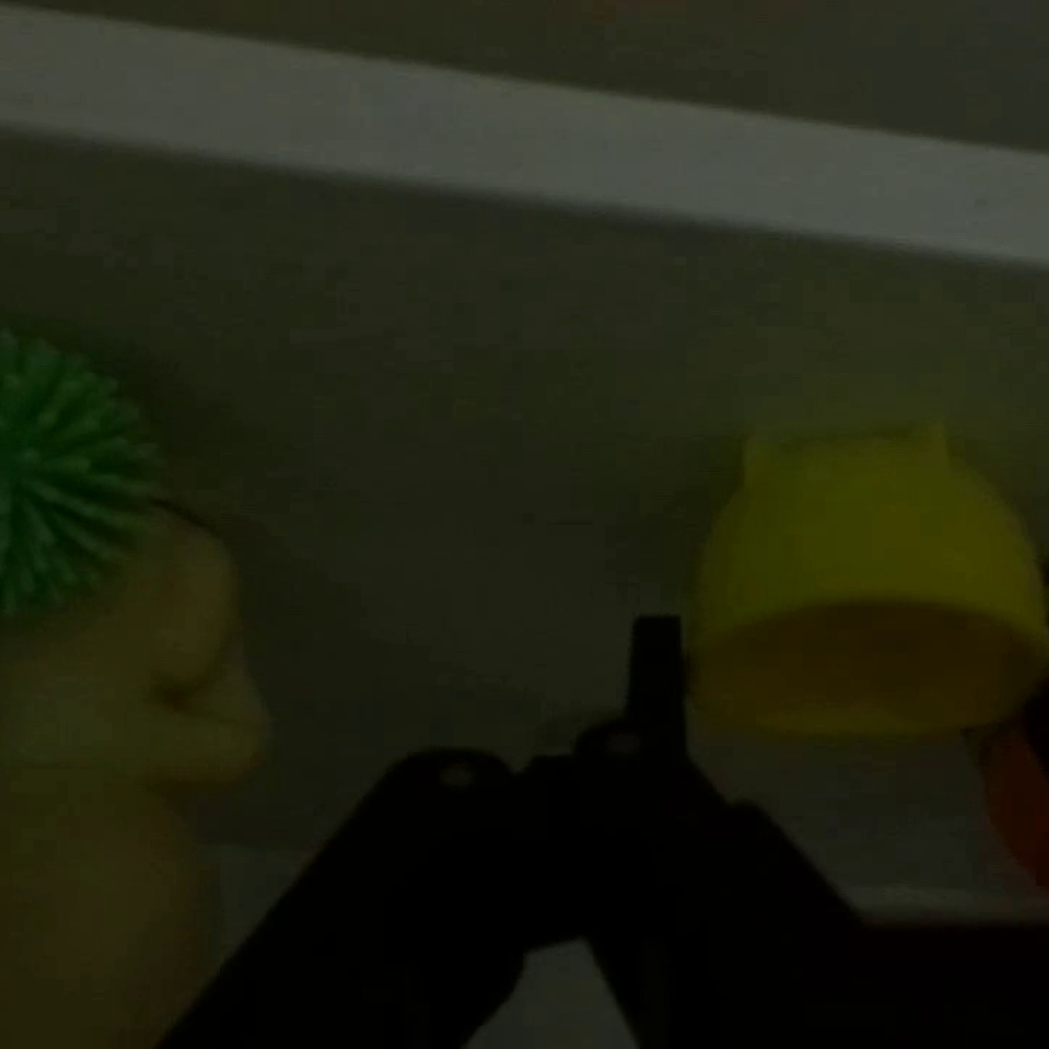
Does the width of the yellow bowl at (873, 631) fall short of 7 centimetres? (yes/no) Yes
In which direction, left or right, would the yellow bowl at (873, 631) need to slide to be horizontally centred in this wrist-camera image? left
